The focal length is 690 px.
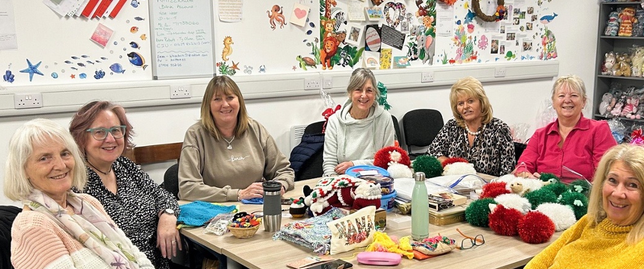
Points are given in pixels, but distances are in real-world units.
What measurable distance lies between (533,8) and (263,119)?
103 inches

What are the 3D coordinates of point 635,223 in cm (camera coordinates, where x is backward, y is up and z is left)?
(-182, -24, -85)

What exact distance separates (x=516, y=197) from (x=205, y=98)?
1473 millimetres

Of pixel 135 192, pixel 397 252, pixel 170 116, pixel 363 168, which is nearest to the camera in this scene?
pixel 397 252

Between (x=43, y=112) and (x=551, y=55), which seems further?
(x=551, y=55)

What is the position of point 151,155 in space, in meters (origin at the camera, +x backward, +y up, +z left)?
(-4.07, -0.12, 0.99)

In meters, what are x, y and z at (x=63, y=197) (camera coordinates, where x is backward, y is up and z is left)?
(-2.06, -0.18, 0.75)

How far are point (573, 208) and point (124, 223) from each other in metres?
1.68

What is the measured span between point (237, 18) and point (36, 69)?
118 cm

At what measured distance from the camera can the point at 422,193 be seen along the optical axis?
233 cm

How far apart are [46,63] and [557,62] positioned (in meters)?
4.18

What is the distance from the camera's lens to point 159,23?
401 cm

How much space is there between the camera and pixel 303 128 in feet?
15.2

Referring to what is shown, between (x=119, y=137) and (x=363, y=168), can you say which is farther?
(x=363, y=168)

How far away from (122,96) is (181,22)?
1.81ft

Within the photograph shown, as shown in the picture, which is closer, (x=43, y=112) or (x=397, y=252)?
(x=397, y=252)

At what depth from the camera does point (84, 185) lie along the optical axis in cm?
213

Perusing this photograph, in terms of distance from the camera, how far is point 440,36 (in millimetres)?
5165

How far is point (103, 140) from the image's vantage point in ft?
8.39

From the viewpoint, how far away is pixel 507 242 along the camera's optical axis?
94.5 inches

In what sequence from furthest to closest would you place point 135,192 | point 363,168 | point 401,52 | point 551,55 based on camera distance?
point 551,55 > point 401,52 > point 363,168 > point 135,192

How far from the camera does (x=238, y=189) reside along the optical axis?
10.7 feet

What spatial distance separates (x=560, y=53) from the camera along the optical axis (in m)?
5.99
